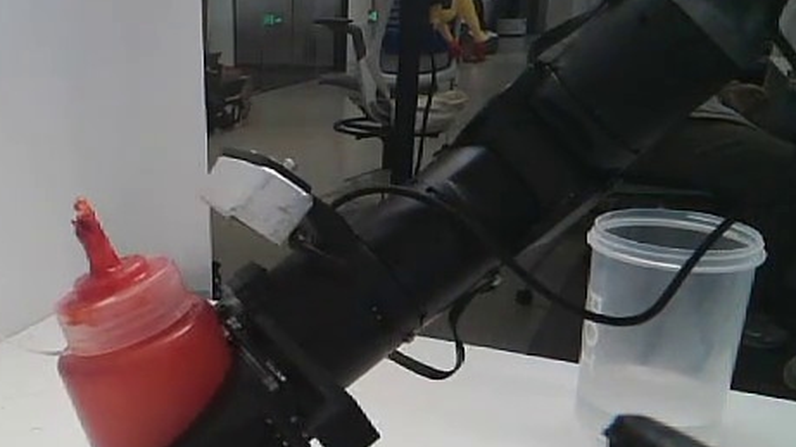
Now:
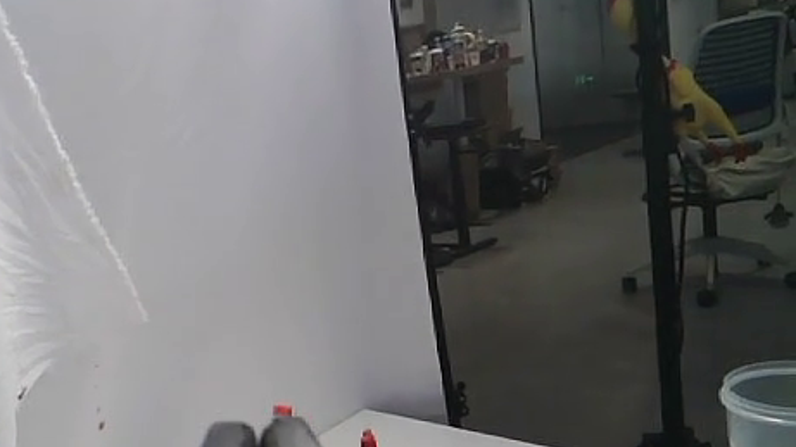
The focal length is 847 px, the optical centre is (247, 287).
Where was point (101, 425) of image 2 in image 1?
out of view
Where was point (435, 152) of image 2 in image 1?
hidden
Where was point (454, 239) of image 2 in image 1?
hidden
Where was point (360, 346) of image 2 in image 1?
[113, 203]
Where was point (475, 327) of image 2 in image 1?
hidden
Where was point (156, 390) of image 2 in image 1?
out of view
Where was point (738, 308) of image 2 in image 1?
hidden
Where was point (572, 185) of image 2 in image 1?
[261, 117]
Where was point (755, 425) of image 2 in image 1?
[640, 271]
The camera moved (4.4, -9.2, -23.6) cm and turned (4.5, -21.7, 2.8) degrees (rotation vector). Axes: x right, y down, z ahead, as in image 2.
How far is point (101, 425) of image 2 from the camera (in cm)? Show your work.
Same point in image 1: out of view, so can't triangulate
Estimated depth: about 81.6 cm
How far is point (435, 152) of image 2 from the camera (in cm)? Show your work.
Same point in image 1: hidden, so can't triangulate
Estimated depth: about 509.9 cm
